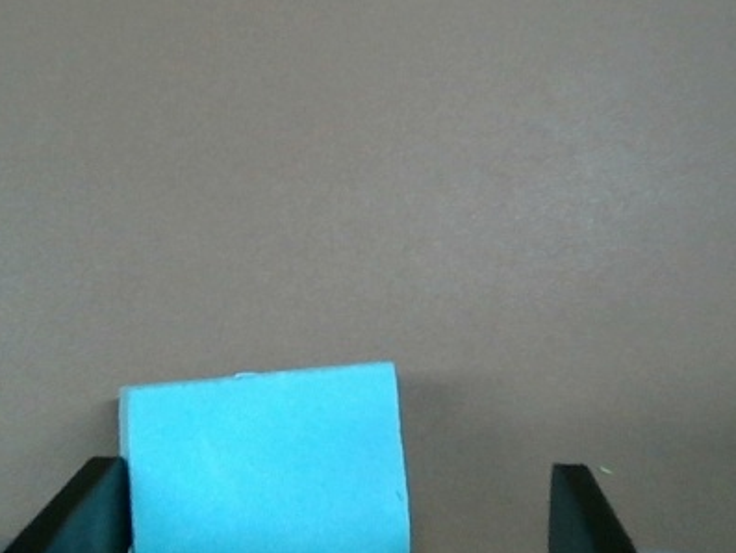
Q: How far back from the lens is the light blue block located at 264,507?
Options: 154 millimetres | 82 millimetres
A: 154 millimetres
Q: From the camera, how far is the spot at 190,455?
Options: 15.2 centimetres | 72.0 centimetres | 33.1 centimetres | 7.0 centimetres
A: 15.2 centimetres
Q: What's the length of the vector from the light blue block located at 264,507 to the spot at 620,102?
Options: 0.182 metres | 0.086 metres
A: 0.182 metres
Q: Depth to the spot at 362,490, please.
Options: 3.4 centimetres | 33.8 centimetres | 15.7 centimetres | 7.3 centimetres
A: 15.7 centimetres
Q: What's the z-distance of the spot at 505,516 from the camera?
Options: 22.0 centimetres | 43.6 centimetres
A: 22.0 centimetres
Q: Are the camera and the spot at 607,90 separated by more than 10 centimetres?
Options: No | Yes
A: Yes
